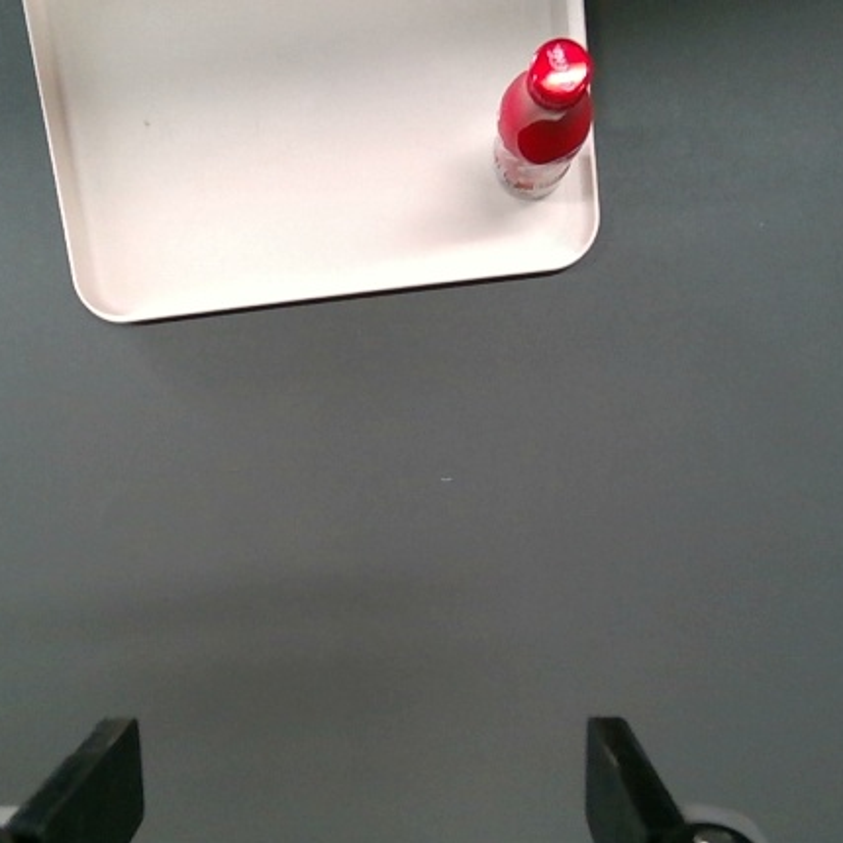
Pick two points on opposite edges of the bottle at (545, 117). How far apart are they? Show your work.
Real size ~ 5.0 cm
Edges: (499, 114), (591, 120)
Apparent size = sqrt((591 - 499)**2 + (120 - 114)**2) = 92 px
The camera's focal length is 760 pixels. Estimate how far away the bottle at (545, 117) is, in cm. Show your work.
Distance = focal length * real size / apparent size = 760 * 5.0 / 92 = 41.3 cm
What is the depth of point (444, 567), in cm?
56.8
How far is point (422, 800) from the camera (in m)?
0.60
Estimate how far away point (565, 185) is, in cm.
52.1
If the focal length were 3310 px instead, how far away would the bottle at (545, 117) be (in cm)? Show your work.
Distance = focal length * real size / apparent size = 3310 * 5.0 / 92 = 179.9 cm
